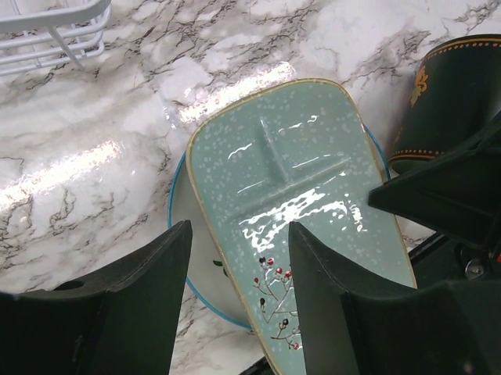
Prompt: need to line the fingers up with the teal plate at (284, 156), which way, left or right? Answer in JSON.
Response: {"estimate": "right"}

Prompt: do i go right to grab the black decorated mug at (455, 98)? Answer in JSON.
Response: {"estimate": true}

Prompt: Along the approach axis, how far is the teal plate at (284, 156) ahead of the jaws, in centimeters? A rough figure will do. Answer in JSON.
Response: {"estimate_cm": 8}

